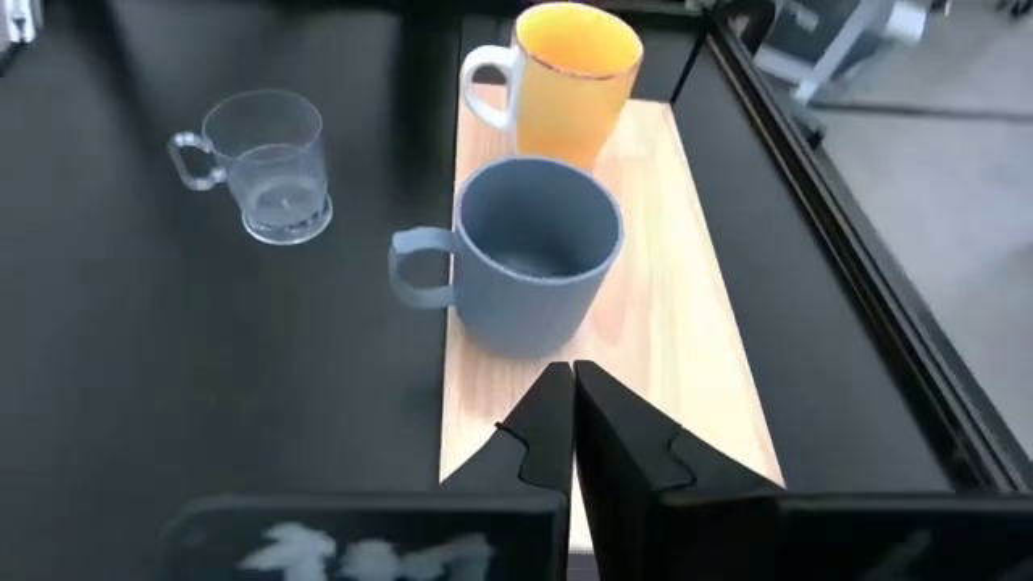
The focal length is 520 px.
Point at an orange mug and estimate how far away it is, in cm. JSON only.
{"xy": [543, 65], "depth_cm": 31.9}
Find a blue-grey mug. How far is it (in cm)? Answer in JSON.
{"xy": [533, 242], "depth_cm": 33.0}
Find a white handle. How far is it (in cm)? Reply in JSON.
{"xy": [489, 55], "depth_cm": 35.0}
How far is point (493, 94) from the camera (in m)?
0.465
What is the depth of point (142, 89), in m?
0.468
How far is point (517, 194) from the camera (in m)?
0.297
